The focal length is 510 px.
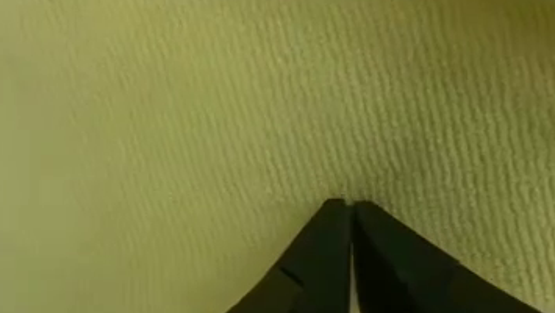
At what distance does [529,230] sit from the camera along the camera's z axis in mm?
99

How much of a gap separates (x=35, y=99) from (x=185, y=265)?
53 mm

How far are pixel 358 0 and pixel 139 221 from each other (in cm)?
7.0

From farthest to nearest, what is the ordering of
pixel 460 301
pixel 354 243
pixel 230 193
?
pixel 230 193
pixel 354 243
pixel 460 301

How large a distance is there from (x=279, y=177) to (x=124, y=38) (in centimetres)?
4.7

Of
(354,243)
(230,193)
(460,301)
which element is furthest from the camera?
(230,193)

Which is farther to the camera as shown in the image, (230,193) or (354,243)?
(230,193)

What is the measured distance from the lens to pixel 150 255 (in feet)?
0.402

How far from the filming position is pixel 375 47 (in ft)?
0.324

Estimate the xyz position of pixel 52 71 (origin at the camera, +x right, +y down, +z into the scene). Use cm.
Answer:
(-5.2, -2.0, 12.1)

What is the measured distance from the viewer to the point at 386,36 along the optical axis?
98mm

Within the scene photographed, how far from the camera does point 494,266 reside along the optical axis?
0.101m

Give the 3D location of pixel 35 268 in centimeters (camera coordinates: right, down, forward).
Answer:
(-5.9, 2.7, 12.9)

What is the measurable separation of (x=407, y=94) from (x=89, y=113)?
0.072 m

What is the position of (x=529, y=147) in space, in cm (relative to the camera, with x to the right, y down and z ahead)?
(4.9, -0.2, 9.6)

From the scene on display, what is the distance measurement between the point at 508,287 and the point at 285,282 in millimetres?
57

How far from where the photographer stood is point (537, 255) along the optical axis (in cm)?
9.9

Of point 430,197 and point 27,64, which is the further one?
point 27,64

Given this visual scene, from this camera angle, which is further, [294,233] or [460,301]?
[294,233]

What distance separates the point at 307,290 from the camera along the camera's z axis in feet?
0.222

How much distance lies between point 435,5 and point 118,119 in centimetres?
7.4

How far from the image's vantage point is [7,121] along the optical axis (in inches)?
4.95

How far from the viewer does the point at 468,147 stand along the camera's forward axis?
98 mm
